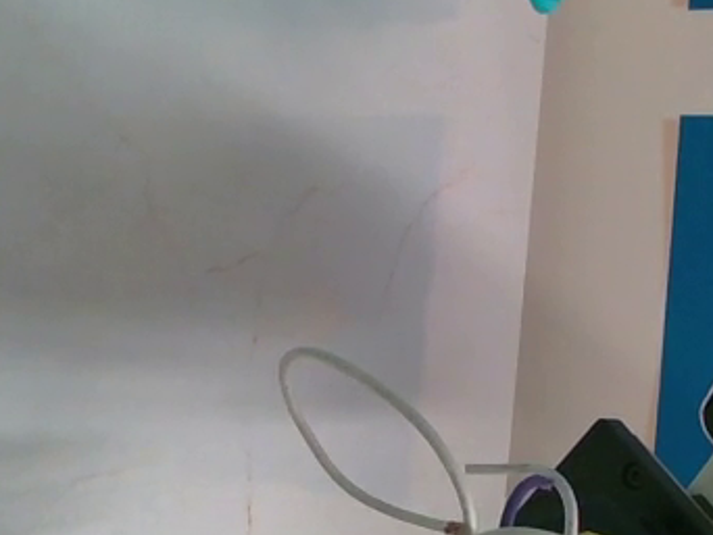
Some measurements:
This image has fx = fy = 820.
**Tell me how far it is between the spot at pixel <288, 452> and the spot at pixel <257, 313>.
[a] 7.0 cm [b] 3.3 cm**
[a] 7.0 cm

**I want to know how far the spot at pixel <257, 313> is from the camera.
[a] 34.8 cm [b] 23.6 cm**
[a] 34.8 cm

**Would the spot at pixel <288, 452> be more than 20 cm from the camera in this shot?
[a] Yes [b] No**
[a] Yes

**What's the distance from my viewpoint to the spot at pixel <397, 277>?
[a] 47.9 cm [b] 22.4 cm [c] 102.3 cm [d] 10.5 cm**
[a] 47.9 cm

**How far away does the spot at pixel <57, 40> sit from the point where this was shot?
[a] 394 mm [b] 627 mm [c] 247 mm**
[c] 247 mm

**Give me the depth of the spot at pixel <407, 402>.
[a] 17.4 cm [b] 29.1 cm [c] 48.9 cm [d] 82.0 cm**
[c] 48.9 cm

